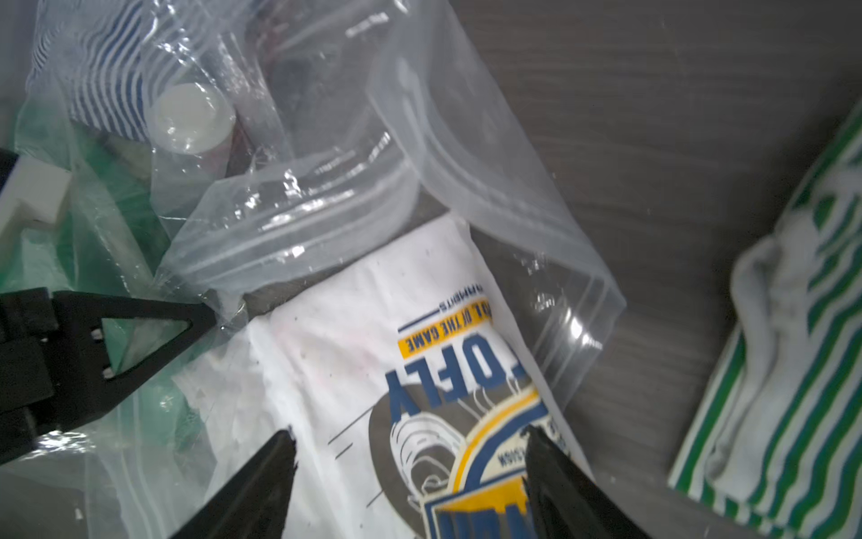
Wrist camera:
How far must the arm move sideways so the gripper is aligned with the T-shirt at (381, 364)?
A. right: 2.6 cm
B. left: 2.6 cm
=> B
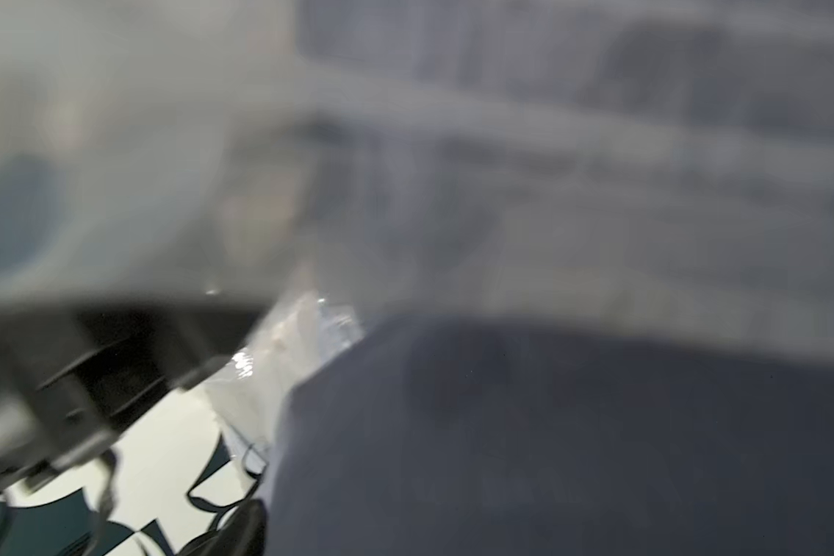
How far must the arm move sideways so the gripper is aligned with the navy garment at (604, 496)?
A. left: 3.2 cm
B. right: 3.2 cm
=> B
